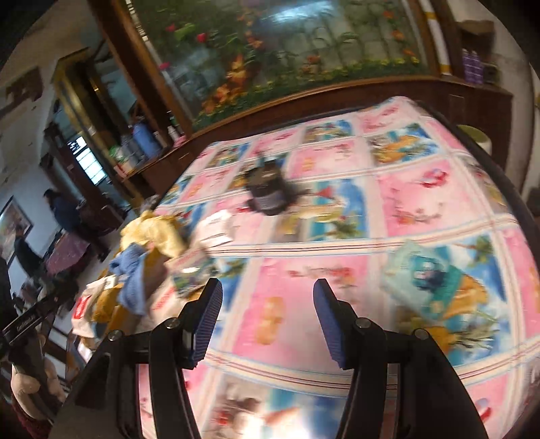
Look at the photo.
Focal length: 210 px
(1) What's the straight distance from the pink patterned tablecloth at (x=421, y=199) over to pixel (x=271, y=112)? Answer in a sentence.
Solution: The distance of the pink patterned tablecloth at (x=421, y=199) from pixel (x=271, y=112) is about 118.6 cm.
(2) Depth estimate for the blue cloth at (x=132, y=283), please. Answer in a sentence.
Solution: In this image, the depth of the blue cloth at (x=132, y=283) is roughly 25.1 cm.
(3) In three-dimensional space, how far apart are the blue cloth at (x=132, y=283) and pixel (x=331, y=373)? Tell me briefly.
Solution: Straight-line distance, the blue cloth at (x=132, y=283) to pixel (x=331, y=373): 27.9 cm.
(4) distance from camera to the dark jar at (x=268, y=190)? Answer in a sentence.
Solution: In this image, the depth of the dark jar at (x=268, y=190) is roughly 27.8 cm.
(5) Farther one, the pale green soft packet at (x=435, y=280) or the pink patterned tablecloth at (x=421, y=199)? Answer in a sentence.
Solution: In this photo, of the pale green soft packet at (x=435, y=280) and the pink patterned tablecloth at (x=421, y=199), the more distant one is the pink patterned tablecloth.
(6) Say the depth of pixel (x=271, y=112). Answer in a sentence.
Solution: Pixel (x=271, y=112) appears at a camera distance of 116.0 cm.
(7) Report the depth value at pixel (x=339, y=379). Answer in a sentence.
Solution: Seen from the camera, pixel (x=339, y=379) lies at a depth of 13.0 cm.
